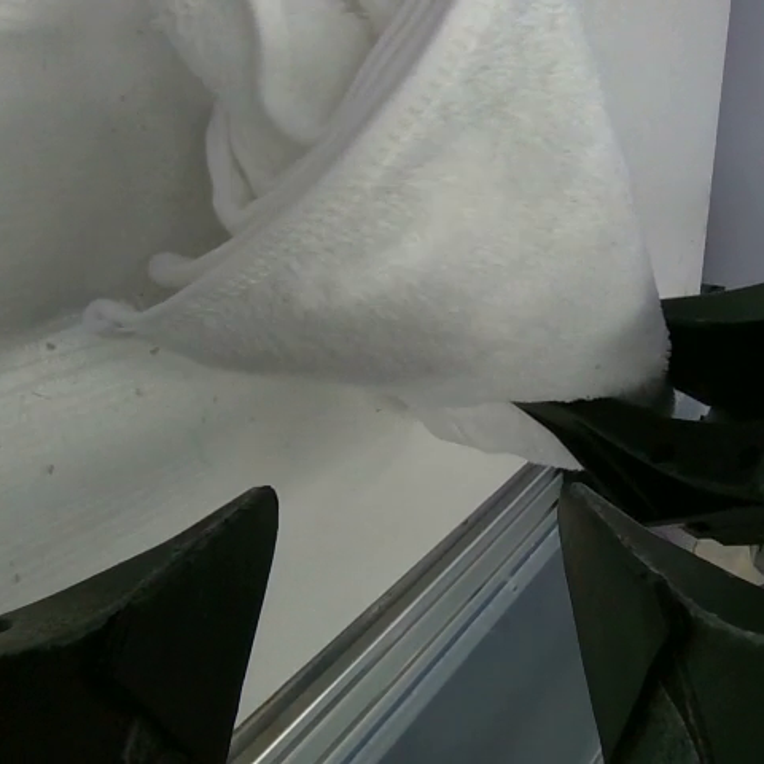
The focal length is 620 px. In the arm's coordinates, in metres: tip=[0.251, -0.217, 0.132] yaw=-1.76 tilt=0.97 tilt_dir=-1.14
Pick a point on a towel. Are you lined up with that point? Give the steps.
Towel: at (433, 247)
Spot straight below the gripper: (164, 381)
Offset right in the image ≈ 0.018 m
Offset up in the image ≈ 0.054 m
Image right, in the arm's axes = (cos(yaw), sin(yaw)) = (cos(-1.76), sin(-1.76)) = (-0.188, -0.982)
Image up, in the arm's axes = (-sin(yaw), cos(yaw)) = (0.982, -0.188)
Move = offset right × image right + offset up × image up = 0.018 × (-0.188, -0.982) + 0.054 × (0.982, -0.188) = (0.050, -0.028) m
Target = tip + move = (0.251, -0.217) + (0.050, -0.028) = (0.301, -0.245) m
Distance to move = √(0.050² + (-0.028)²) = 0.057 m
Lined up (within 0.02 m)? 0.057 ≥ 0.02, so no
